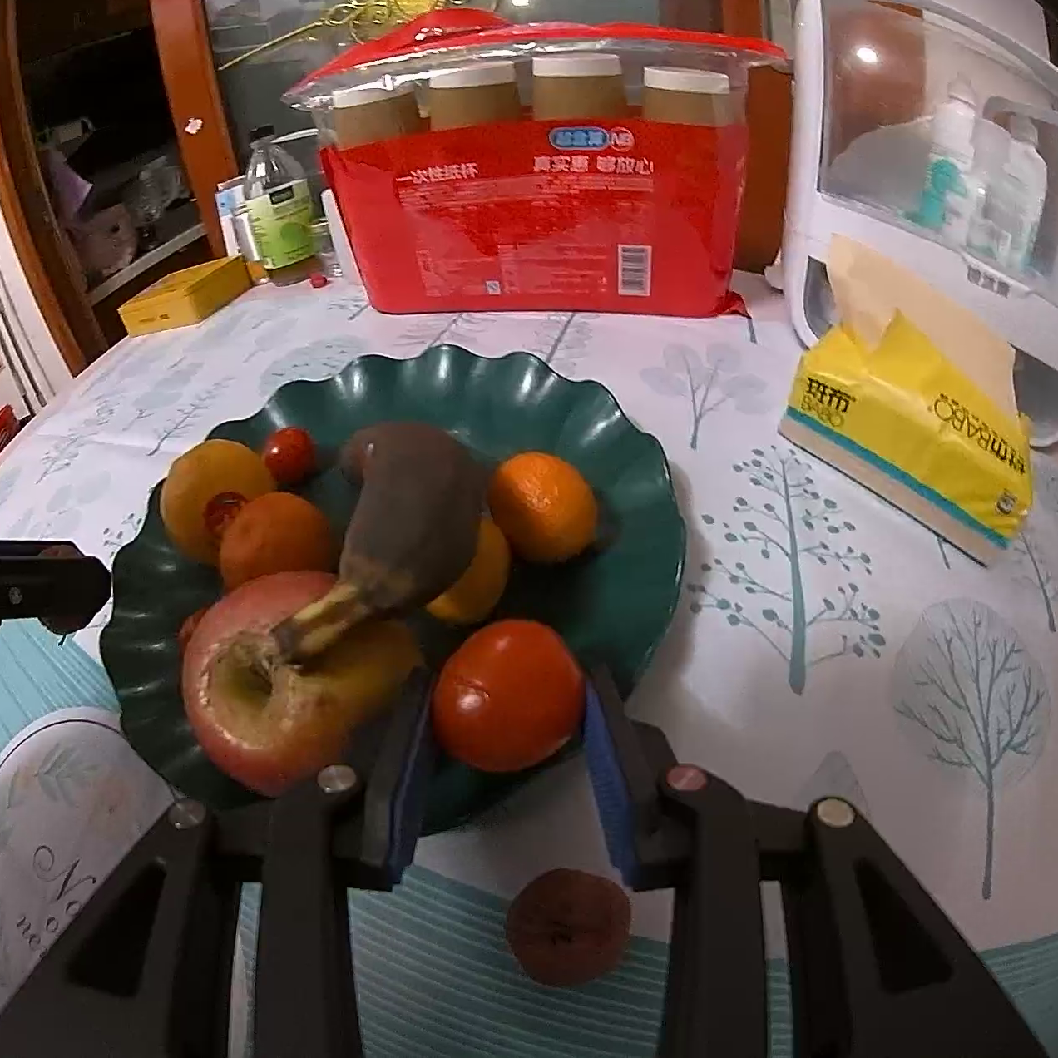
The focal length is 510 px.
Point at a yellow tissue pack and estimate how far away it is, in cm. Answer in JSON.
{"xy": [915, 443], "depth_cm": 16.8}
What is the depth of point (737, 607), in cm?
17.2
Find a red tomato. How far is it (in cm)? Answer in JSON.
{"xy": [507, 701], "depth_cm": 10.1}
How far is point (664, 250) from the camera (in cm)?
28.2
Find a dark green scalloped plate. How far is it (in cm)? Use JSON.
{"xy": [449, 377], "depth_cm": 25.4}
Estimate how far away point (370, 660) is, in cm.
11.3
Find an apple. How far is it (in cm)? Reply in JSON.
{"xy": [274, 693], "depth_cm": 10.6}
